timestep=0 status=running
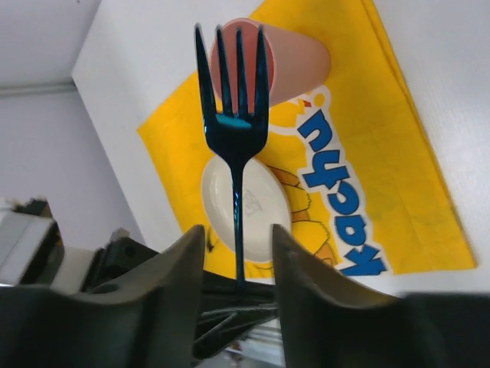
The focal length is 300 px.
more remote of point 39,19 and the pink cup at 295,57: Point 39,19.
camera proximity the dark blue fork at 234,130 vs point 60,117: The dark blue fork at 234,130.
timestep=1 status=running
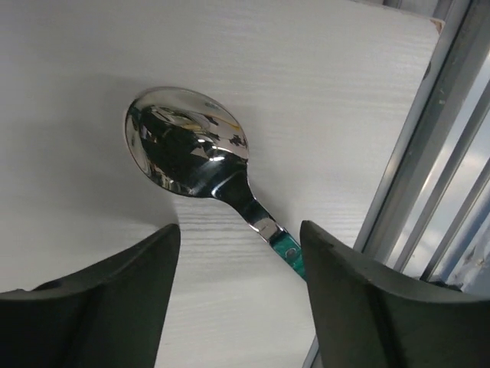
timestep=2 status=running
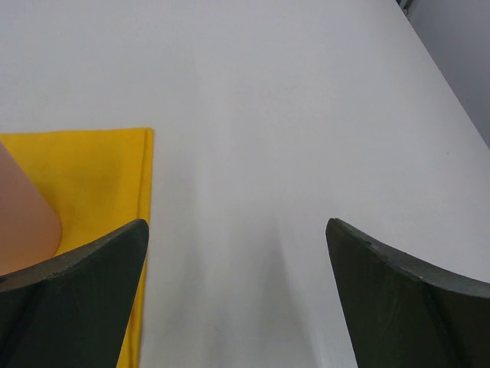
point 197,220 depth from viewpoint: 9.1 inches.
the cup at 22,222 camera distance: 6.6 inches.
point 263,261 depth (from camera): 8.6 inches.
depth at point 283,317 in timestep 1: 8.0 inches.
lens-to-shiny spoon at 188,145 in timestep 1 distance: 4.4 inches.
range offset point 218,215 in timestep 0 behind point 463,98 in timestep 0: 11.5 inches.
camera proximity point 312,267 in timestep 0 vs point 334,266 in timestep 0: Point 312,267 in timestep 0.
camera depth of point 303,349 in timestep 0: 2.8 inches.
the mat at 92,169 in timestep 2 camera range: 9.8 inches.
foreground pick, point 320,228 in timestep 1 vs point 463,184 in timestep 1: Point 320,228 in timestep 1.
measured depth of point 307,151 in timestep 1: 5.8 inches.
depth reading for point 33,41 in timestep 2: 13.2 inches.
